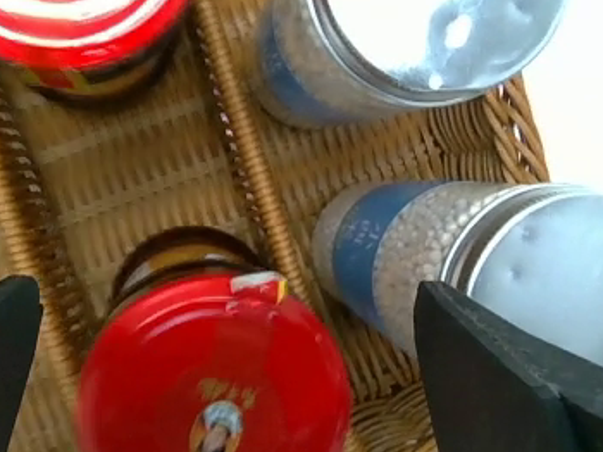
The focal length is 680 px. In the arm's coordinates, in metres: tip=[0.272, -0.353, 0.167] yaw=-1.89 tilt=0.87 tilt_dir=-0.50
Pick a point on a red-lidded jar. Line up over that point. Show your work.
Red-lidded jar: at (212, 406)
Where the gripper would land: (215, 287)
Error right in the image ≈ 0.000 m
Error up in the image ≈ -0.028 m
Image right, in the arm's axes = (cos(yaw), sin(yaw)) = (cos(-1.89), sin(-1.89)) = (-0.314, -0.949)
Image up, in the arm's axes = (-sin(yaw), cos(yaw)) = (0.949, -0.314)
Move = error right * image right + error up * image up = 0.000 * (-0.314, -0.949) + (-0.028) * (0.949, -0.314) = (-0.027, 0.009) m
Target = tip + move = (0.272, -0.353) + (-0.027, 0.009) = (0.245, -0.344) m
Length of the move = sqrt((-0.027)^2 + 0.009^2) = 0.028 m
Lined up before moving (within 0.02 m)? 0.028 >= 0.02, so no
